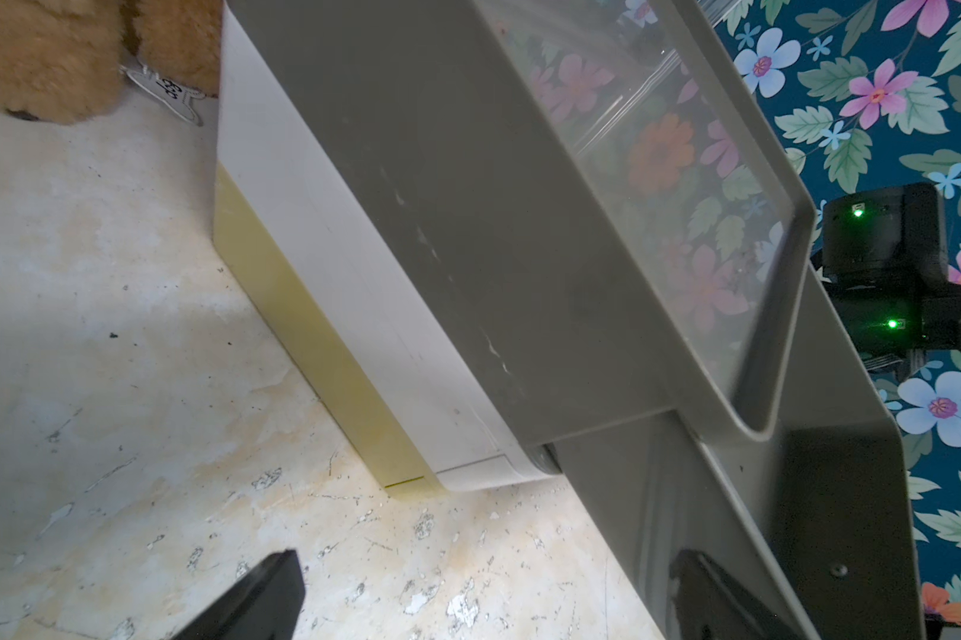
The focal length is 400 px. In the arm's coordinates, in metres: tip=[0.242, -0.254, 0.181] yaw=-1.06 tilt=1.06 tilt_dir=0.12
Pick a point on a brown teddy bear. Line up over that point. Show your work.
Brown teddy bear: at (36, 47)
Going straight down, the gripper lands at: (320, 567)
Offset right in the image: about -0.176 m
Offset up in the image: about 0.199 m
Image right, in the arm's axes = (cos(yaw), sin(yaw)) = (cos(-1.06), sin(-1.06)) = (0.489, -0.872)
Image up, in the arm's axes = (-sin(yaw), cos(yaw)) = (0.872, 0.489)
Move = offset right * image right + offset up * image up = -0.176 * (0.489, -0.872) + 0.199 * (0.872, 0.489) = (0.087, 0.251) m
Target = tip + move = (0.242, -0.254) + (0.087, 0.251) = (0.329, -0.003) m
Distance to move = sqrt(0.087^2 + 0.251^2) = 0.266 m
Lined up already (within 0.02 m)? 0.266 >= 0.02, so no
